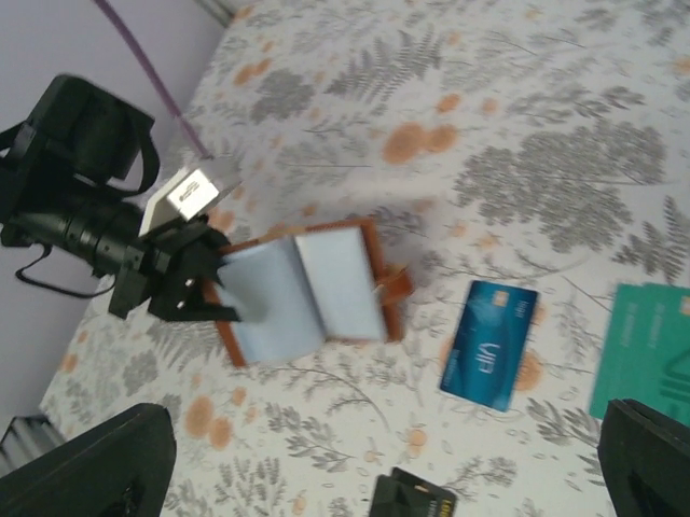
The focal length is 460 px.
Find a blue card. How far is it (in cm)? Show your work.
Location: (488, 345)
Endpoints: (473, 401), (504, 285)
Span in the image = √((504 - 473)² + (401 - 285)²) = 120 px
True span ≈ 8.4 cm
Depth = focal length · true span / span in the image = 460 · 8.4 / 120 = 32.2 cm
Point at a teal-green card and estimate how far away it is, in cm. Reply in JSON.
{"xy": [676, 329], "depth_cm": 26.7}
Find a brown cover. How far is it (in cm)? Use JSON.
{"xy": [390, 275], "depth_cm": 34.6}
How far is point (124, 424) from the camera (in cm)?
8.1
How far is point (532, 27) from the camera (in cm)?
41.1
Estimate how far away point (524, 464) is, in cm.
28.6
